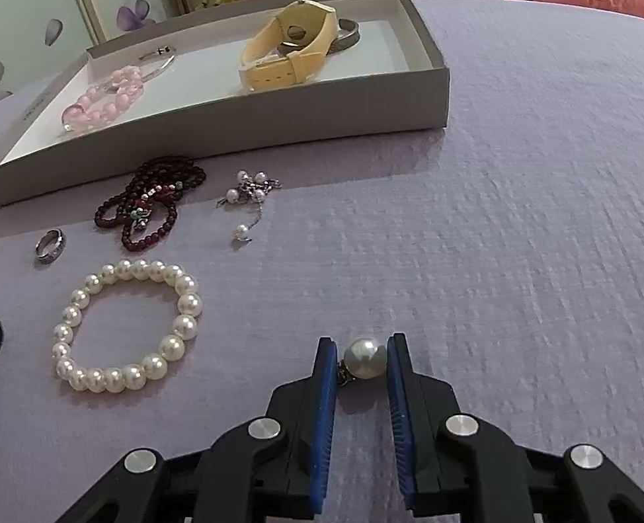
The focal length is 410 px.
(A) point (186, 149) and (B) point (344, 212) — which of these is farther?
(A) point (186, 149)

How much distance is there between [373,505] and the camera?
0.335 ft

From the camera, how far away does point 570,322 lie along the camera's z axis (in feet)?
0.41

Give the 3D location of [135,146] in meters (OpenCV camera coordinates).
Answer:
(-0.106, -0.063, 0.205)

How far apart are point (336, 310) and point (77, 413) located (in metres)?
0.11

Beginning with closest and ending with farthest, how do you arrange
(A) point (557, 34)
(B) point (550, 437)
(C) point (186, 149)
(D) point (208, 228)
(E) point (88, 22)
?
(B) point (550, 437) < (D) point (208, 228) < (C) point (186, 149) < (A) point (557, 34) < (E) point (88, 22)

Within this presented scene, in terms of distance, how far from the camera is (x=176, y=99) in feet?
0.90

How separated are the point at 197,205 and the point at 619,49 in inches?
14.00

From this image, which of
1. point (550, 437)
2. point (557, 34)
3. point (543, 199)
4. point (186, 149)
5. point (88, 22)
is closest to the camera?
point (550, 437)

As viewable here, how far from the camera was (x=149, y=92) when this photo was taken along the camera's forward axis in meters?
0.29

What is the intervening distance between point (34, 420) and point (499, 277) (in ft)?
0.66

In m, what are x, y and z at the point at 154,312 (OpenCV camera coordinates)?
(-0.070, 0.021, 0.158)

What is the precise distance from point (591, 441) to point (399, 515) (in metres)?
0.06

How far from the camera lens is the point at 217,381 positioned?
0.444 feet

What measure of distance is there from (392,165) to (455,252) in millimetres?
59

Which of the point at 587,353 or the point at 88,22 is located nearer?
the point at 587,353

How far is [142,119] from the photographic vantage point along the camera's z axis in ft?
0.63

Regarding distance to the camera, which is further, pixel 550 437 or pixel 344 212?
pixel 344 212

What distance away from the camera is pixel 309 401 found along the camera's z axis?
0.280 feet

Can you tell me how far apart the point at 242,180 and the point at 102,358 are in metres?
0.10

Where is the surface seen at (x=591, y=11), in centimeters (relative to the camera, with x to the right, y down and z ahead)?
(28.6, -27.3, 30.9)

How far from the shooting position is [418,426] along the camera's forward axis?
2.99 inches

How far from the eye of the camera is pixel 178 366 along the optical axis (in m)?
0.14
